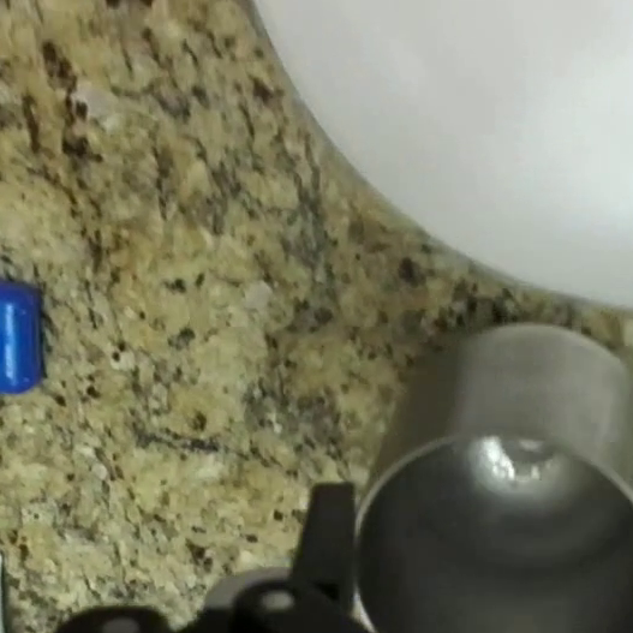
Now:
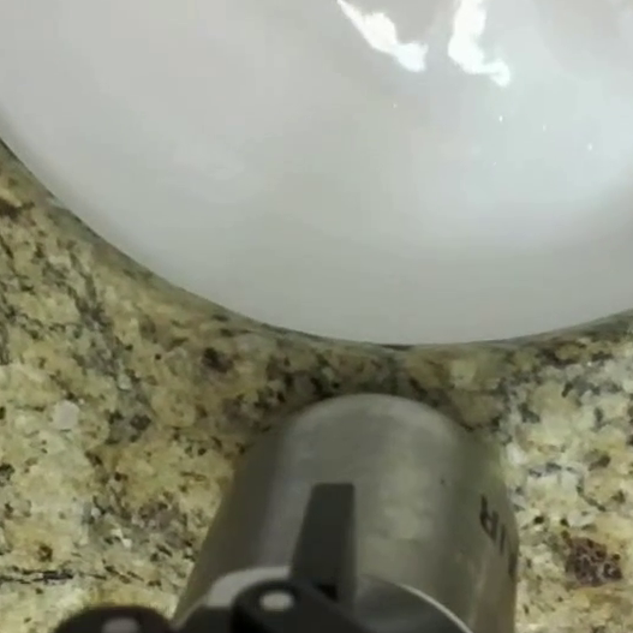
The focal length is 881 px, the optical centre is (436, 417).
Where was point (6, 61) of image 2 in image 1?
out of view
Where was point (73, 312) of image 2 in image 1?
[293, 200]
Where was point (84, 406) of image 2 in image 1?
[277, 290]
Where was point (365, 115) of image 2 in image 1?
[608, 75]
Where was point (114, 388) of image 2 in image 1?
[309, 279]
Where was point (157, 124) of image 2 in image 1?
[417, 44]
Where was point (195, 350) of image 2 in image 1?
[393, 258]
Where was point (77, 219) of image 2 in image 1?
[312, 116]
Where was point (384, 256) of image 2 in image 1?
[589, 209]
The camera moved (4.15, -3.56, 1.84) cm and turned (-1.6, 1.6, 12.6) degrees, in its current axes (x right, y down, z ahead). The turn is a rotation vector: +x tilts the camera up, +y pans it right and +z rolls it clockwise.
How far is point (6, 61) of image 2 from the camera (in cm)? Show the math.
Match in image 1: out of view, so can't triangulate
Depth ≈ 25.3 cm
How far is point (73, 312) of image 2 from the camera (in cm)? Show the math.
Match in image 1: (293, 200)
Lens distortion: small
Without the rotation = (293, 200) rotated by (1.6, -1.6, -12.6) degrees = (219, 212)
Parallax in x = 219 - 73 = 146 px
Pixels from centre = 219 - 436 = -217 px
Depth = (focal length × move right - pixels from centre × move ahead) / parallax = (881 × 4.15 - (-217) × 1.84) / 146 = (3656.15 - (-399.28)) / 146 = 4055.43 / 146 = 27.8 cm
